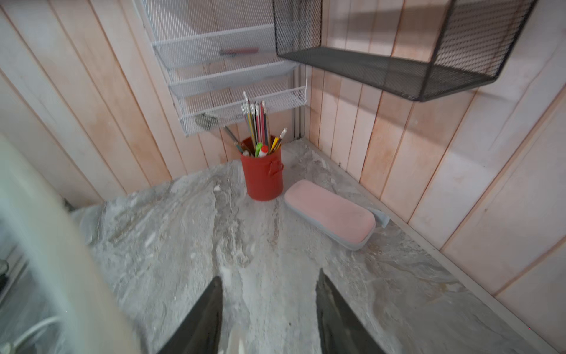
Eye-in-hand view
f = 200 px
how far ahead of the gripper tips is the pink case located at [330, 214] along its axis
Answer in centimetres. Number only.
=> 23.8
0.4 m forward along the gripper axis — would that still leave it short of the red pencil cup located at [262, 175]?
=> No
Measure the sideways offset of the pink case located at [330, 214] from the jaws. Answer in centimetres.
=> right: 10.8
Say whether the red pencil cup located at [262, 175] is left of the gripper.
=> Yes
